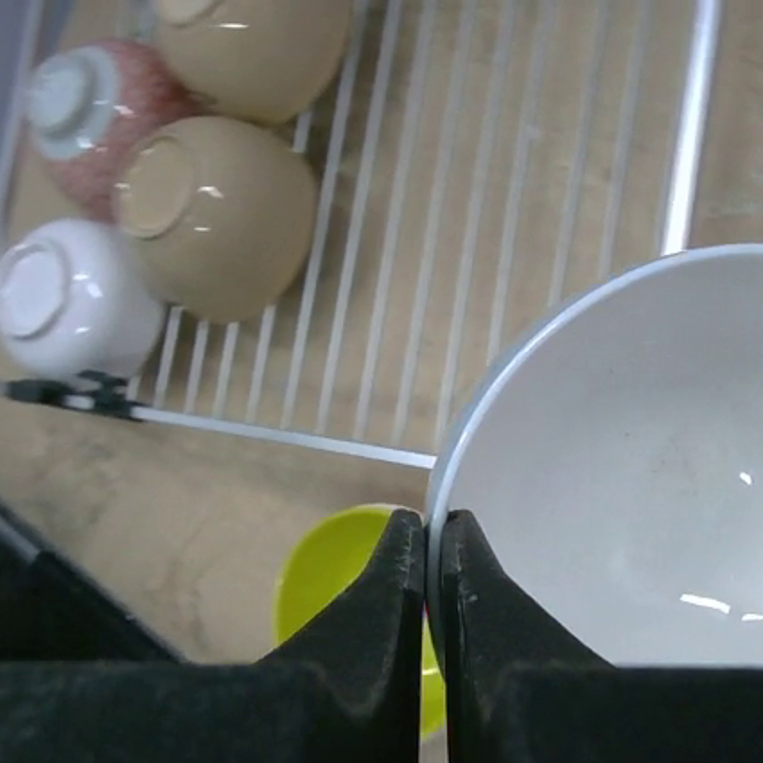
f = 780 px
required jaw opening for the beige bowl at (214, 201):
4 inches
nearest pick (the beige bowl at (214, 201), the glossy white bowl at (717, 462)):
the glossy white bowl
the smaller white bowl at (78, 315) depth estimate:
17 inches
